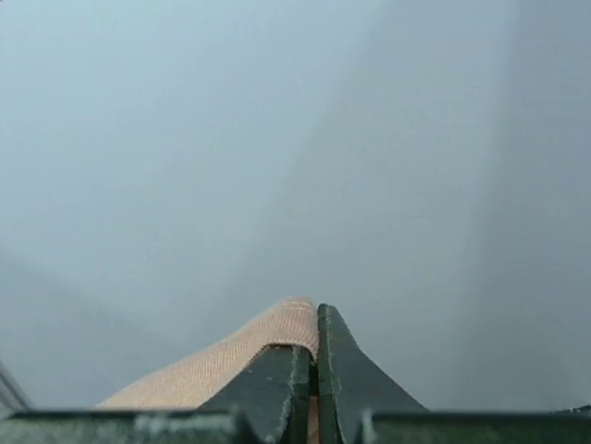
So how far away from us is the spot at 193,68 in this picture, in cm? 76.2 centimeters
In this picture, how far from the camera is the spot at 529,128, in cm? 71.7 centimeters
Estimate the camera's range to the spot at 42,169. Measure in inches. 33.8 inches
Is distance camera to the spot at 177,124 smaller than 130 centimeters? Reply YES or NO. YES
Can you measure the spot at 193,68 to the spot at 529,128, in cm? 46.0 centimeters
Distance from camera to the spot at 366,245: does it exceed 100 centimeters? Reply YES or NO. NO
